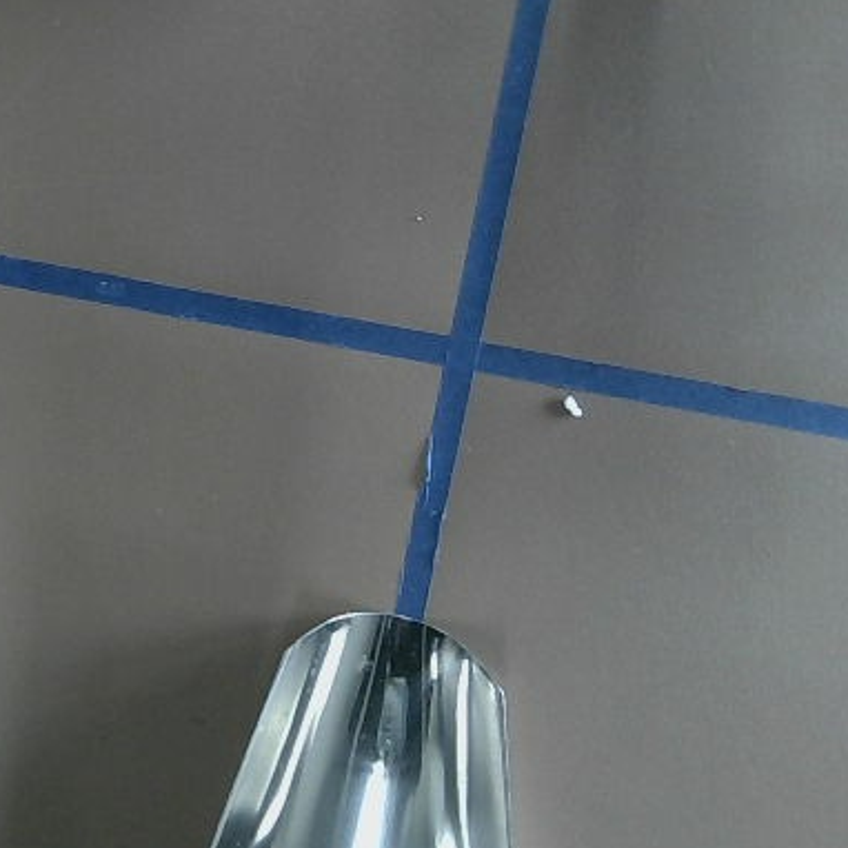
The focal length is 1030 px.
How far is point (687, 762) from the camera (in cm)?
33.7
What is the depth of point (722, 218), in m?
0.333
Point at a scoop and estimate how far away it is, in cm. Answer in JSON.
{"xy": [402, 718], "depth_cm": 32.5}
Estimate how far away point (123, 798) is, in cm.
35.4
